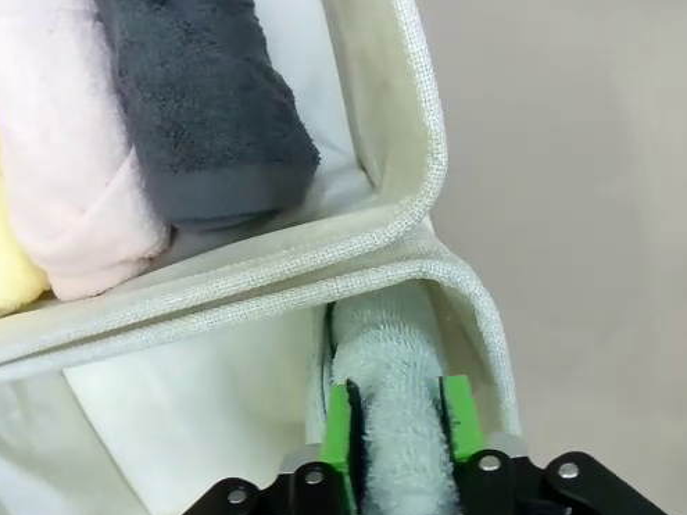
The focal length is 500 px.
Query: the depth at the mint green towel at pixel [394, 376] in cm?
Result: I'd say 14.2 cm.
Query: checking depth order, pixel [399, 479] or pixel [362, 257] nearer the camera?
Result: Pixel [399, 479] is closest.
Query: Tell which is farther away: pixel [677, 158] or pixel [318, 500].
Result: Probably pixel [677, 158].
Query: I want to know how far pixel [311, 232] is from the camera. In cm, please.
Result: I'd estimate 18.2 cm.
